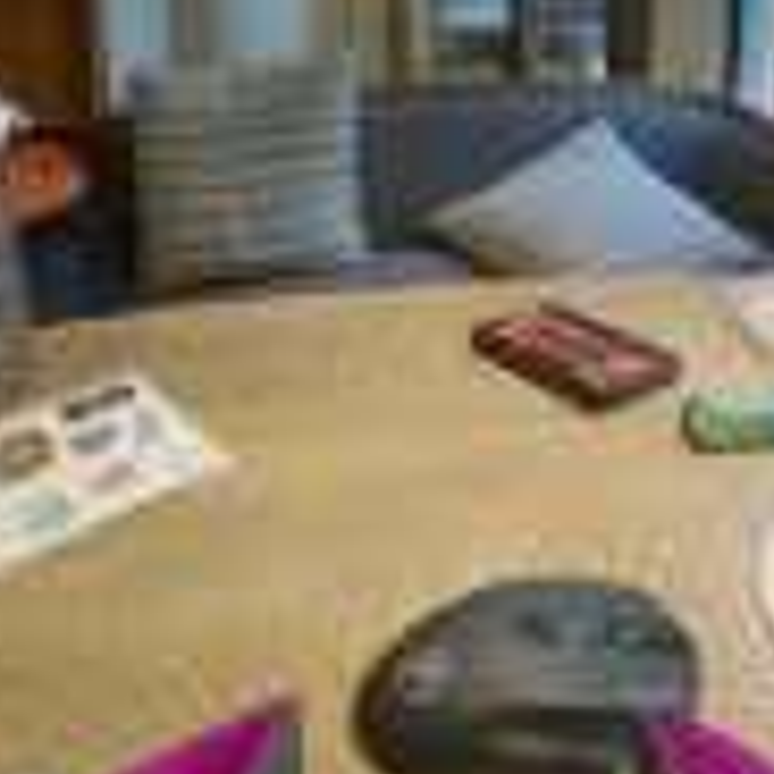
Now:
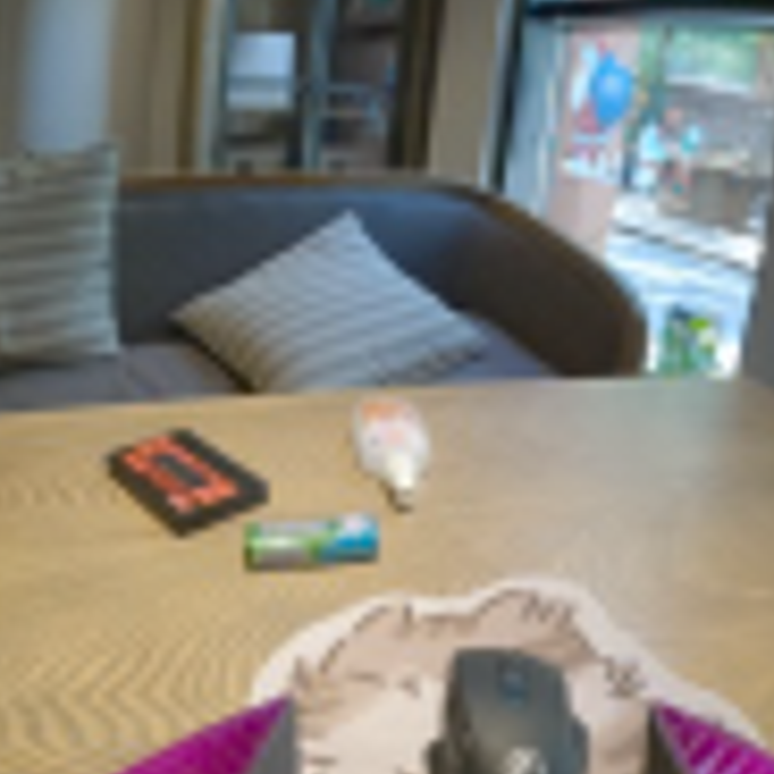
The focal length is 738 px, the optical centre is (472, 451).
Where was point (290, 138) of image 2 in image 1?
[507, 57]
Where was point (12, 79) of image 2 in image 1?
[202, 7]
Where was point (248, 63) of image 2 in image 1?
out of view
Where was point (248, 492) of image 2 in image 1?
[660, 367]
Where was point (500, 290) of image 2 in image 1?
[761, 201]
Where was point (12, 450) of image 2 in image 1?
[333, 329]
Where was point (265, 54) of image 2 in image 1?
out of view
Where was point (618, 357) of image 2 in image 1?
out of view
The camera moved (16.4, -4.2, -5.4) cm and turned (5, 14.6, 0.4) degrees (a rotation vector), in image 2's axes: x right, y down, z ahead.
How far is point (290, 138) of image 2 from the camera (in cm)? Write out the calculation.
Same point in image 1: (507, 57)
Lens distortion: too large to triangulate
Estimated depth ≈ 231.3 cm
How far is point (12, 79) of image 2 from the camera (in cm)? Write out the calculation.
Same point in image 1: (202, 7)
Lens distortion: too large to triangulate
Estimated depth ≈ 195.5 cm
